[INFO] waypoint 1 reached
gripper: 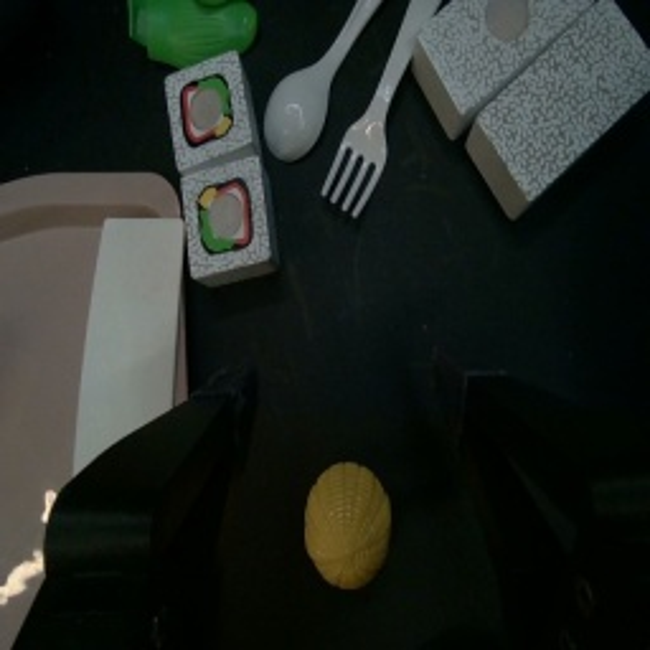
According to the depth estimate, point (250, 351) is 182 millimetres from the camera.
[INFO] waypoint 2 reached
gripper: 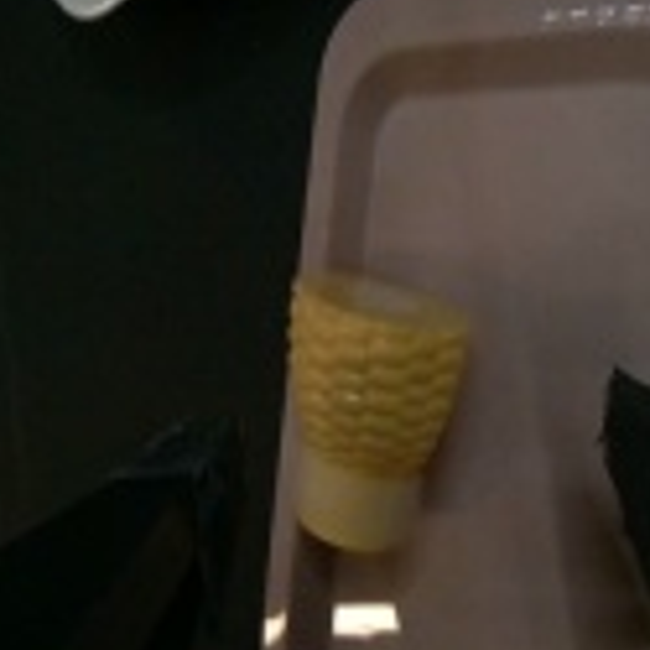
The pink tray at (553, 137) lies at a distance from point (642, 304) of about 29 millimetres.
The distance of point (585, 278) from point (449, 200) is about 29 millimetres.
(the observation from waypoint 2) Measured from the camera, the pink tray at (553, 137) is 152 millimetres away.
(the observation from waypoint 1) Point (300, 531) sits 174 millimetres from the camera.
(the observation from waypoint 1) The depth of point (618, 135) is 177 millimetres.
